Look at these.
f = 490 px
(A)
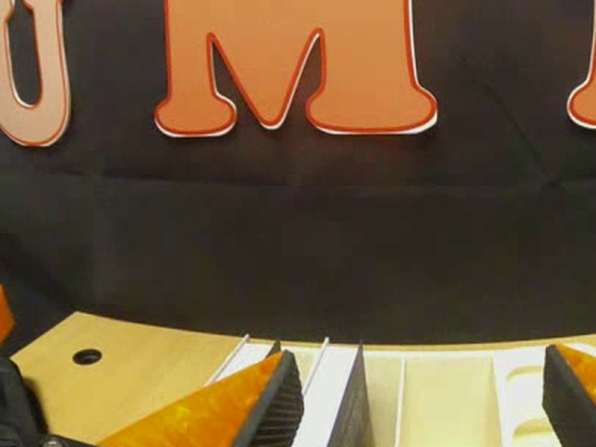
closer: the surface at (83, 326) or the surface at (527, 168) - the surface at (527, 168)
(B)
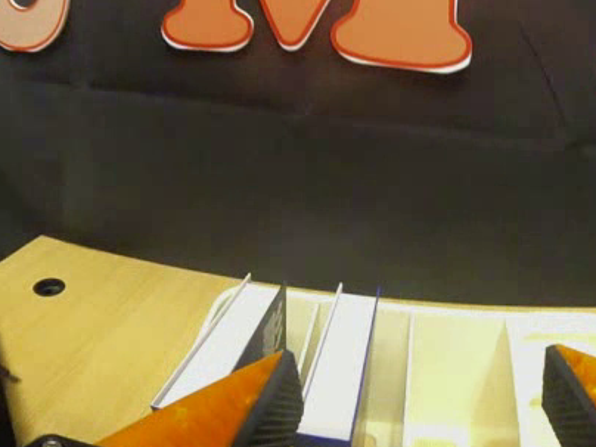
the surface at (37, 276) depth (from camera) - 0.679 metres
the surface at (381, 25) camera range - 0.425 metres
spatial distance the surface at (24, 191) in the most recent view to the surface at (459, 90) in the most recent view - 0.692 metres
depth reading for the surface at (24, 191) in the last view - 0.705 metres
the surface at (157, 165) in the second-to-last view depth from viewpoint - 0.620 metres
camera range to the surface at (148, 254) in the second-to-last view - 0.702 metres
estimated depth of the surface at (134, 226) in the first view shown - 0.682 metres
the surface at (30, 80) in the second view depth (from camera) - 0.593 metres
